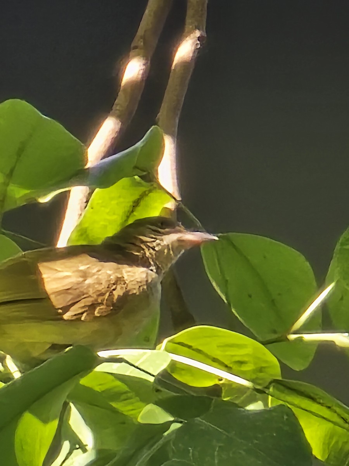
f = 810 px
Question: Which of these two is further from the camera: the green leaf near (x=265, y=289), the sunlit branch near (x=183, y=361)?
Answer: The more distant is the green leaf.

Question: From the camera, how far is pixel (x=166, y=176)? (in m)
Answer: Close to 0.369 m.

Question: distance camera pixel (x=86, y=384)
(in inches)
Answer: Estimated at 11.3 in.

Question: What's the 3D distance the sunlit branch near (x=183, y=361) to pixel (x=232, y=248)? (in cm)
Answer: roughly 7.3 cm

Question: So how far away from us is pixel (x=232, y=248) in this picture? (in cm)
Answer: Looks like 33.7 cm.

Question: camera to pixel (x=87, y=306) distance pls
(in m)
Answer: About 0.291 m from the camera.

